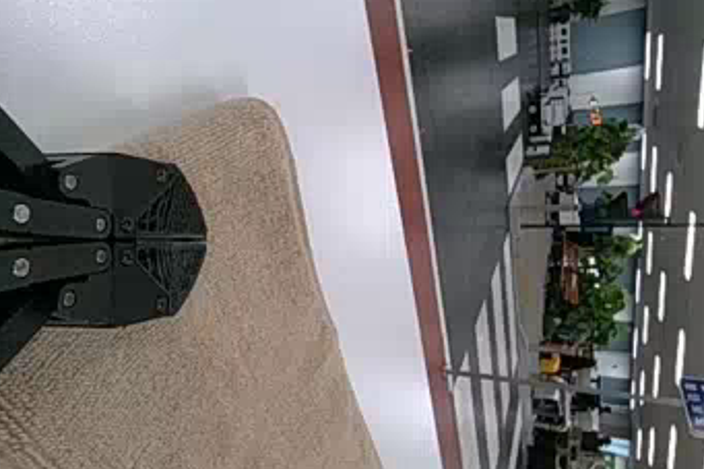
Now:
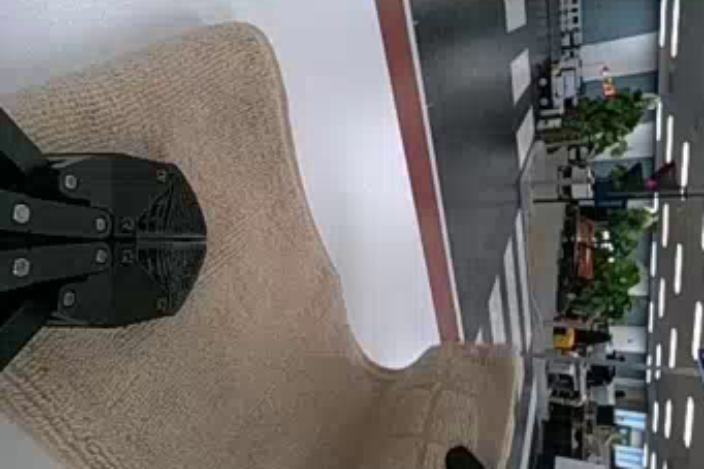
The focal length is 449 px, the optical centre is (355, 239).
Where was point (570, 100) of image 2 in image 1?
[559, 128]
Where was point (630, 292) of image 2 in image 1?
[615, 318]
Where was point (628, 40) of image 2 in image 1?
[615, 72]
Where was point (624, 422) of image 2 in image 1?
[608, 449]
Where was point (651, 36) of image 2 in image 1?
[636, 69]
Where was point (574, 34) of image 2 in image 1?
[563, 64]
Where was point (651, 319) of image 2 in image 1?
[635, 345]
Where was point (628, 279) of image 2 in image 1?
[613, 305]
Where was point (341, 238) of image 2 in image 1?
[338, 289]
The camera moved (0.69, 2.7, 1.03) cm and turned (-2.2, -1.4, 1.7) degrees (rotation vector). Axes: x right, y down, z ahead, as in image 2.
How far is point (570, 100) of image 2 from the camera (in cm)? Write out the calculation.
Match in image 1: (559, 128)
Lens distortion: small
Corrected for the turn = (559, 128) rotated by (2.2, 1.4, -1.7) degrees = (571, 102)
Shift in y = 102 − 100 = 2 px, too small to triangulate
Depth by eye ≈ 741.4 cm
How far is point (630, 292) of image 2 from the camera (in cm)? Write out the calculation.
Match in image 1: (615, 318)
Lens distortion: small
Corrected for the turn = (615, 318) rotated by (2.2, 1.4, -1.7) degrees = (630, 293)
Shift in y = 293 − 292 = 1 px, too small to triangulate
Depth by eye ≈ 768.3 cm
